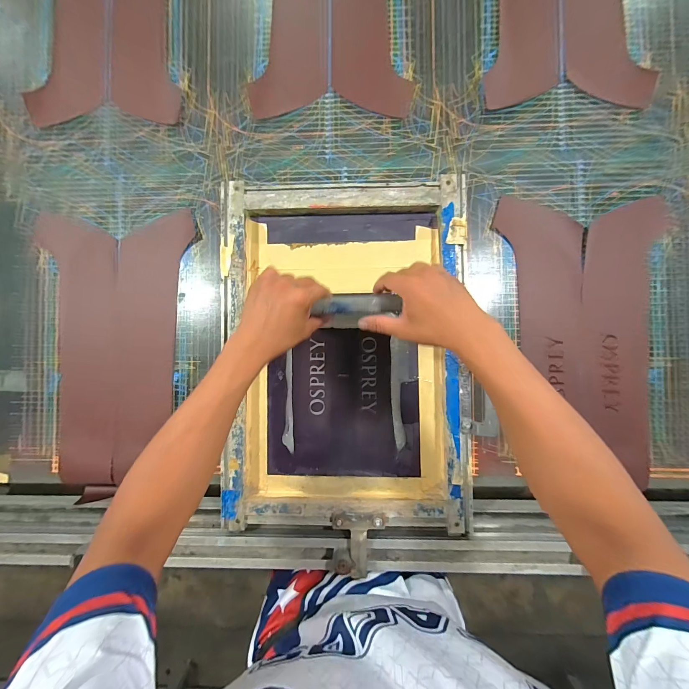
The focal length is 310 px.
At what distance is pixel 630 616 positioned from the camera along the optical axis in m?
0.210

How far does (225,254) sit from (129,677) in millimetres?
475

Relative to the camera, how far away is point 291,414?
0.509 meters

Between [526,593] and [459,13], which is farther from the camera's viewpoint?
[526,593]

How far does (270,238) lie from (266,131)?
0.641 ft

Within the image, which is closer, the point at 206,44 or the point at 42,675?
the point at 42,675

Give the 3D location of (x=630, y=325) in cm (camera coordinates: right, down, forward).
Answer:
(45.6, -3.0, 48.7)

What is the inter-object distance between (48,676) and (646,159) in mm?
897

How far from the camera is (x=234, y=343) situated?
1.113 ft

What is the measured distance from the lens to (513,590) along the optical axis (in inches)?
49.04

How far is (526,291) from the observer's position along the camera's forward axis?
499 millimetres

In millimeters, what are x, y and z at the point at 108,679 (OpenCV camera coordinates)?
(-144, 204, 186)

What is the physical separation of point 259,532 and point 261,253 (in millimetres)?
462

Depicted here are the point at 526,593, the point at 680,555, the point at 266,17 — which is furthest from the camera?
the point at 526,593

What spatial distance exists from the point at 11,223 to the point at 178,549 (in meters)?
0.646

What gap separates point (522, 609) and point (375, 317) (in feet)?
5.024

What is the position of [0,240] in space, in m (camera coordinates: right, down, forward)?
(-0.615, -0.186, 0.547)

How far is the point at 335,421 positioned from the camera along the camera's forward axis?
1.653 ft

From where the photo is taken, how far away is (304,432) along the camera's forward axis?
19.98 inches

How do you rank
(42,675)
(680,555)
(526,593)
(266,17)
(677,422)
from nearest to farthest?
(42,675) < (680,555) < (677,422) < (266,17) < (526,593)

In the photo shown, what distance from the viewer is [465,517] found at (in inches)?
18.63

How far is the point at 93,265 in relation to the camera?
1.768 feet

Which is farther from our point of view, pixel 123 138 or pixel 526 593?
pixel 526 593
